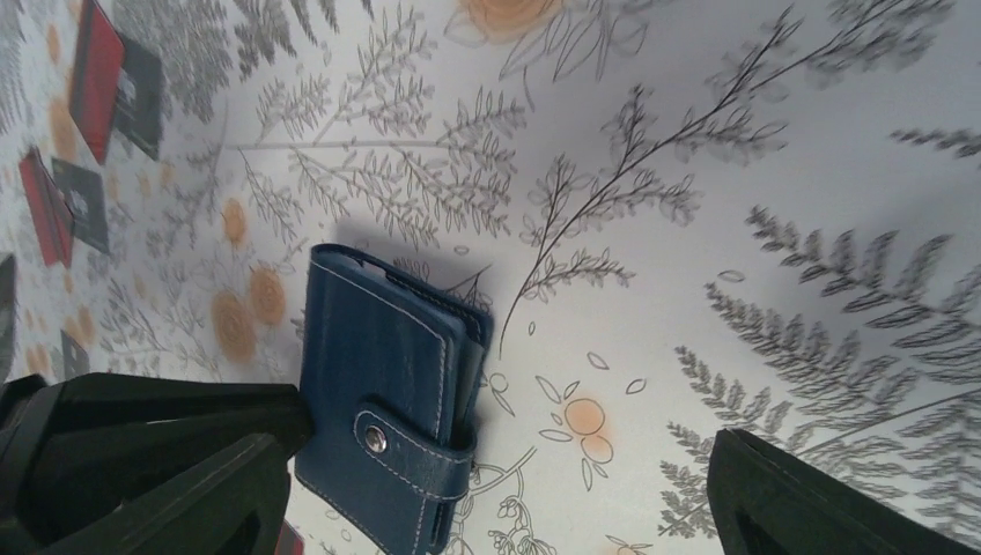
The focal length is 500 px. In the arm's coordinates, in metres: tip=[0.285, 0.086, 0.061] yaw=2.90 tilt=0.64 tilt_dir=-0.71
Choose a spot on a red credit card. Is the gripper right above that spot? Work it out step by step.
Red credit card: pixel (100, 51)
Spot straight below the gripper: (610, 376)
Offset right in the picture ≈ -0.303 m
Offset up in the picture ≈ 0.134 m
Picture right, in the arm's axes = (cos(yaw), sin(yaw)) = (cos(2.90), sin(2.90)) = (-0.971, 0.239)
Picture up, in the arm's axes = (-sin(yaw), cos(yaw)) = (-0.239, -0.971)
Move = offset right × picture right + offset up × picture up = -0.303 × (-0.971, 0.239) + 0.134 × (-0.239, -0.971) = (0.262, -0.203) m
New position = tip + move = (0.285, 0.086) + (0.262, -0.203) = (0.547, -0.117) m
Distance to move = √(0.262² + (-0.203)²) = 0.331 m
Lined up (within 0.02 m)? 0.331 ≥ 0.02, so no
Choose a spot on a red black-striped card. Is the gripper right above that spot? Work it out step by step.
Red black-striped card: pixel (52, 219)
Spot straight below the gripper: (610, 376)
Offset right in the picture ≈ -0.442 m
Offset up in the picture ≈ 0.038 m
Picture right, in the arm's axes = (cos(yaw), sin(yaw)) = (cos(2.90), sin(2.90)) = (-0.971, 0.239)
Picture up, in the arm's axes = (-sin(yaw), cos(yaw)) = (-0.239, -0.971)
Move = offset right × picture right + offset up × picture up = -0.442 × (-0.971, 0.239) + 0.038 × (-0.239, -0.971) = (0.420, -0.143) m
New position = tip + move = (0.285, 0.086) + (0.420, -0.143) = (0.705, -0.057) m
Distance to move = √(0.420² + (-0.143)²) = 0.444 m
Lined up (within 0.02 m)? 0.444 ≥ 0.02, so no
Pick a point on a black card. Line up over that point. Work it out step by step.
Black card: pixel (141, 75)
Spot straight below the gripper: (610, 376)
Offset right in the picture ≈ -0.258 m
Offset up in the picture ≈ 0.115 m
Picture right, in the arm's axes = (cos(yaw), sin(yaw)) = (cos(2.90), sin(2.90)) = (-0.971, 0.239)
Picture up, in the arm's axes = (-sin(yaw), cos(yaw)) = (-0.239, -0.971)
Move = offset right × picture right + offset up × picture up = -0.258 × (-0.971, 0.239) + 0.115 × (-0.239, -0.971) = (0.223, -0.173) m
New position = tip + move = (0.285, 0.086) + (0.223, -0.173) = (0.508, -0.087) m
Distance to move = √(0.223² + (-0.173)²) = 0.282 m
Lined up to begin with (within 0.02 m)? 0.282 ≥ 0.02, so no
